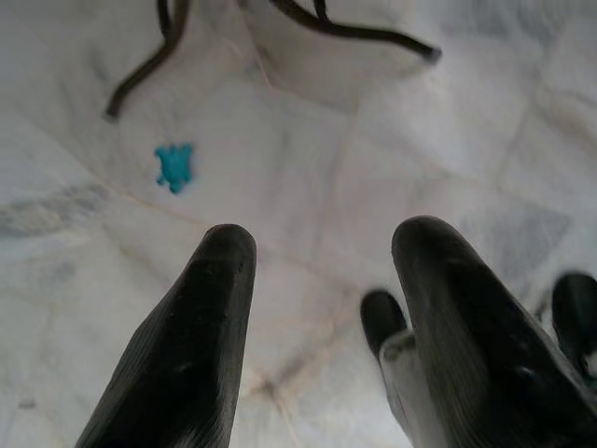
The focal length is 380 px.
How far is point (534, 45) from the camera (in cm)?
67.4
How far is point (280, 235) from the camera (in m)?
0.680
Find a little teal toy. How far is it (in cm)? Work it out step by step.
Pixel: (174, 158)
Edge pixels: (173, 145), (173, 193)
Apparent span = 193 − 145 = 48 px
Actual span ≈ 9.4 cm
Distance = focal length × actual span / apparent span = 380 × 9.4 / 48 = 74.4 cm
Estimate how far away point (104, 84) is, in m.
0.815
